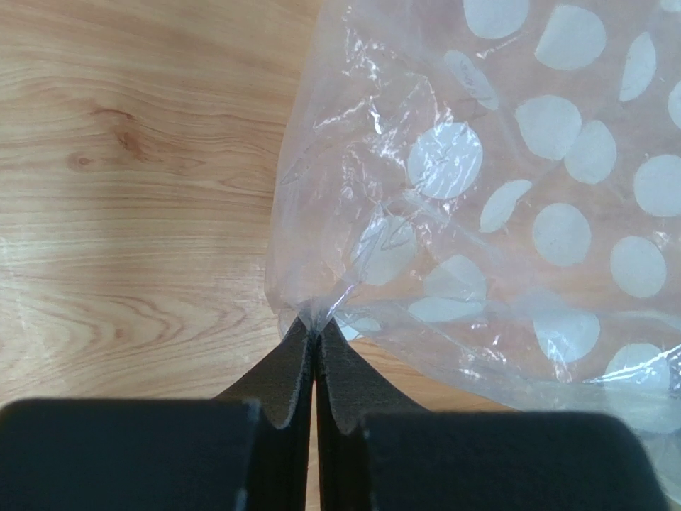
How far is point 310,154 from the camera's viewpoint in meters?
0.208

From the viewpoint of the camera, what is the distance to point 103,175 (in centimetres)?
17.8

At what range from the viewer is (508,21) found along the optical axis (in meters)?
0.221

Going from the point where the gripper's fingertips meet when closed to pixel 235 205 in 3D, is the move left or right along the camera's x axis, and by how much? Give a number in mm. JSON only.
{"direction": "left", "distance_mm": 39}

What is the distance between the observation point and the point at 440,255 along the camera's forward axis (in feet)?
0.759

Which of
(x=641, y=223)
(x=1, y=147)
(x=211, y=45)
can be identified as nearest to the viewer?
(x=1, y=147)

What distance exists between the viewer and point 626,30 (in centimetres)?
23.6

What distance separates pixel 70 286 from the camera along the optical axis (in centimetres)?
18.2

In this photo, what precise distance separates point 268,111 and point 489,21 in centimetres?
11.2

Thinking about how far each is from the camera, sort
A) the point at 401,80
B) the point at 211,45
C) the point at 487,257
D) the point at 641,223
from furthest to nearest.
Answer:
the point at 641,223 > the point at 487,257 > the point at 401,80 > the point at 211,45

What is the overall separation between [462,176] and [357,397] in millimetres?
171

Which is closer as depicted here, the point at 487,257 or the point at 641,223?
the point at 487,257

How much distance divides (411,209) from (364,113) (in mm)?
50

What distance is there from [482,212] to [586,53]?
0.094 meters

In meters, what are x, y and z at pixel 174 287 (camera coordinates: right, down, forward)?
(-0.075, 0.015, 0.202)

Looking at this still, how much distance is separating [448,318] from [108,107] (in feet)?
0.591

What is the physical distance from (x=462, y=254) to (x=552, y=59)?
0.343ft

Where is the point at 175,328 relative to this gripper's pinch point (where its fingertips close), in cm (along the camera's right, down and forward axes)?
(-6.8, 1.3, 5.8)

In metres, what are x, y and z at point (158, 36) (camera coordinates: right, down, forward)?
(-0.071, -0.085, 0.176)

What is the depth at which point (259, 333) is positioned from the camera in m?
0.228

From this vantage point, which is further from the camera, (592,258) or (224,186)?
(592,258)

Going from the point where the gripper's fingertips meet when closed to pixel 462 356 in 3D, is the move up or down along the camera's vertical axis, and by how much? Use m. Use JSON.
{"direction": "down", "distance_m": 0.032}

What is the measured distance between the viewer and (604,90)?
241 mm

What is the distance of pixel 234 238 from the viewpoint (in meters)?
0.210

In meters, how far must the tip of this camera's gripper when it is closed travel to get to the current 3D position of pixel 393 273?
0.083

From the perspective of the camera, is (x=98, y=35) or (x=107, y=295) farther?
(x=107, y=295)

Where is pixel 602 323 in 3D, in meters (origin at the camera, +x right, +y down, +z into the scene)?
(0.146, 0.038, 0.262)
